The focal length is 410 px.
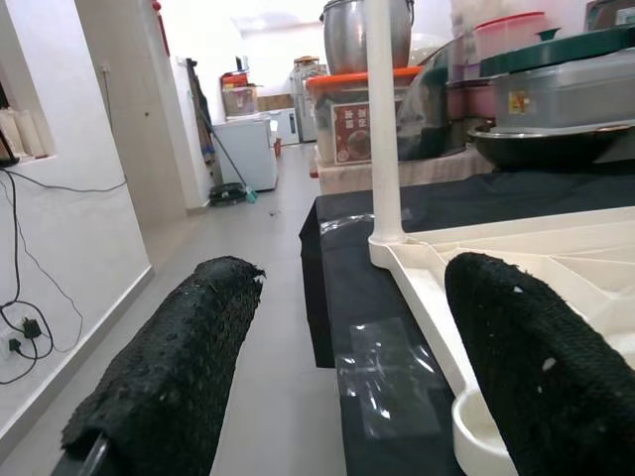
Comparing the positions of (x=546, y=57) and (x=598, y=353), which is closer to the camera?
(x=598, y=353)

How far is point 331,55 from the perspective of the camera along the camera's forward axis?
122.8cm

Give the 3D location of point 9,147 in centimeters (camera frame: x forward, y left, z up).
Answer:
(132.1, 102.7, 30.9)

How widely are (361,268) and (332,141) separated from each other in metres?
0.780

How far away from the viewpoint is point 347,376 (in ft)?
1.099

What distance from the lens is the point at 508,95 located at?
1.000 m

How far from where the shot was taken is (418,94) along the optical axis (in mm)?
1175

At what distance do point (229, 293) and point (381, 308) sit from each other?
35.9cm

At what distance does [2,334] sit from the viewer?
47.34 inches

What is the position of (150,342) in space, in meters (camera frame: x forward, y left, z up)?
(0.063, 0.027, -0.016)

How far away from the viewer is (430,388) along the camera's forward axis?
12.33 inches

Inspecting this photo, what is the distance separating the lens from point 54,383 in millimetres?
1385

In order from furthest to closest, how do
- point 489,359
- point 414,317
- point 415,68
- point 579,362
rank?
point 415,68, point 414,317, point 489,359, point 579,362

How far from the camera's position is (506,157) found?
0.955 metres

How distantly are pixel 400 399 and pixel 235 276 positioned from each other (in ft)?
0.837

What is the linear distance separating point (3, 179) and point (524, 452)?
159.4cm

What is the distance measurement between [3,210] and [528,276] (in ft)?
5.123

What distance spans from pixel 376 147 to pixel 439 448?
0.335 meters

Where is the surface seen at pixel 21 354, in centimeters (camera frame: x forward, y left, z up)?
(126.7, 94.4, -35.7)

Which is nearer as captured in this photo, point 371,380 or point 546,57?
point 371,380

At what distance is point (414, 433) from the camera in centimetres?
27.4

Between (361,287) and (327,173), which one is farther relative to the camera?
(327,173)

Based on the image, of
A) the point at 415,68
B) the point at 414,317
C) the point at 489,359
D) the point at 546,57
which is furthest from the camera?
the point at 415,68
